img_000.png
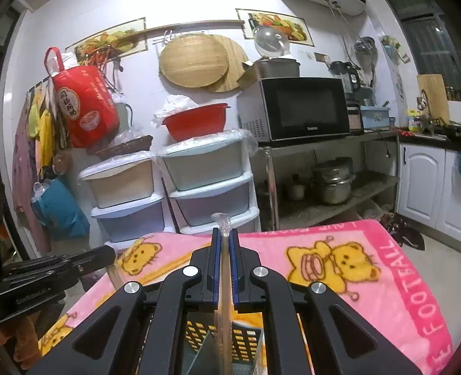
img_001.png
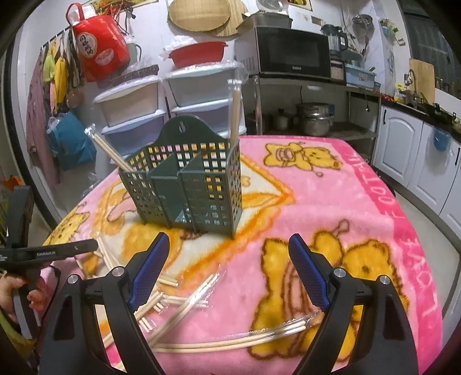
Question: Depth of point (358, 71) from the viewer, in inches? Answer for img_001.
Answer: 31.2

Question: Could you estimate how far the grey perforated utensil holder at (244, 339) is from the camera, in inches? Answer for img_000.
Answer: 6.1

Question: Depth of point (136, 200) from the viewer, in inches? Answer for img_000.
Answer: 26.5

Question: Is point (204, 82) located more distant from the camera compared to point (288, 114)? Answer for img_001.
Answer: No.

